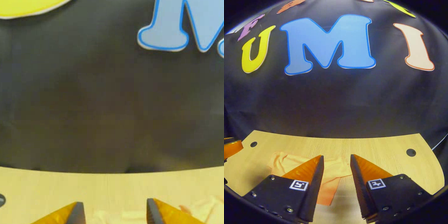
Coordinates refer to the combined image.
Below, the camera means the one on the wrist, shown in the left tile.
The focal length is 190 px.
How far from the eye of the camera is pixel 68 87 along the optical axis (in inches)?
16.38

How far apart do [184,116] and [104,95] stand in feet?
0.693

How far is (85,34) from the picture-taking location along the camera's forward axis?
1.233 ft

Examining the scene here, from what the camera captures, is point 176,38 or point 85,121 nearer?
point 176,38

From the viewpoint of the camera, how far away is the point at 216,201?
0.383m

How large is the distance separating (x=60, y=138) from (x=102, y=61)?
0.779 ft

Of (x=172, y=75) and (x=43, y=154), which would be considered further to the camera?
(x=43, y=154)

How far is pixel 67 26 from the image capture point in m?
0.366

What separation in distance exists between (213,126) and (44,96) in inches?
17.75

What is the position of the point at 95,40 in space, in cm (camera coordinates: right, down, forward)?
(-3.7, -17.6, 38.2)

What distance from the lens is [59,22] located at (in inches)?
14.22

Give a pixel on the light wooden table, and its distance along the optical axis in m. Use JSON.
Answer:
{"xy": [115, 188], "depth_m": 0.451}

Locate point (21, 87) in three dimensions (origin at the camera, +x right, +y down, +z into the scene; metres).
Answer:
(-0.215, -0.067, 0.408)

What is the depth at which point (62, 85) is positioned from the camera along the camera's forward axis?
0.413m

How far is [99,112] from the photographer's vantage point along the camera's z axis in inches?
17.37

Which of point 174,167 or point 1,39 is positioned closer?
point 1,39

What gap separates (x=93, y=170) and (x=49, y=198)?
15.5 cm

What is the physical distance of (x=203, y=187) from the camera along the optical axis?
444 mm
